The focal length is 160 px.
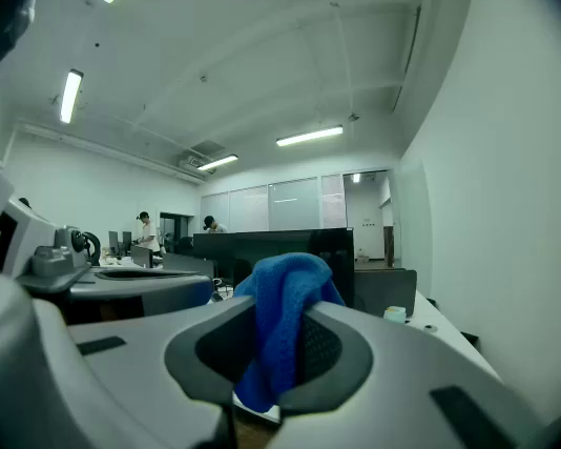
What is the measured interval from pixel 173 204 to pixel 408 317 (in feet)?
16.71

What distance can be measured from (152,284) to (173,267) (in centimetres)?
157.2

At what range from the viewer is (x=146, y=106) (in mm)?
1917

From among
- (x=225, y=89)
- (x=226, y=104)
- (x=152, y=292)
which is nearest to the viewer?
(x=152, y=292)

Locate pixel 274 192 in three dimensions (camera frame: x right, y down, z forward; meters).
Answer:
(-0.132, -0.727, 3.600)

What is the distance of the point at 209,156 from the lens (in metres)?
4.10

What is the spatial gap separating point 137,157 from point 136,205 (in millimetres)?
1171

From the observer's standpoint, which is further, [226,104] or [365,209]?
[365,209]

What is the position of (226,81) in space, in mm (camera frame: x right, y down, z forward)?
(-847, -2263, 1903)

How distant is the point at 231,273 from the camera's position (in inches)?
47.88

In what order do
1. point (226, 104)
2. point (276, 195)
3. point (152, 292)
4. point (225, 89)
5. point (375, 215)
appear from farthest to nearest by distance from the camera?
point (276, 195)
point (375, 215)
point (226, 104)
point (225, 89)
point (152, 292)

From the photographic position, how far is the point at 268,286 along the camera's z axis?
3.68 inches

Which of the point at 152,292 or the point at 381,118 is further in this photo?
the point at 381,118

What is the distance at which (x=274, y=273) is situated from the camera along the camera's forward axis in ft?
0.31

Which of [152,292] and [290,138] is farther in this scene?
[290,138]

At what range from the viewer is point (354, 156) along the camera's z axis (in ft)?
9.53

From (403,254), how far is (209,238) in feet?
10.28

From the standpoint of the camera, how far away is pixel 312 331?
76mm

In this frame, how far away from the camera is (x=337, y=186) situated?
3058 millimetres

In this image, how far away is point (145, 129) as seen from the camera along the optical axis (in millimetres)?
2317

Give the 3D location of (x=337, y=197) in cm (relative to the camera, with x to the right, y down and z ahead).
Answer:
(114.8, -54.2, 305.4)

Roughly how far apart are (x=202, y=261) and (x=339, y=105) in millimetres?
3397

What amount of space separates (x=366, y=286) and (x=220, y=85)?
3167 mm
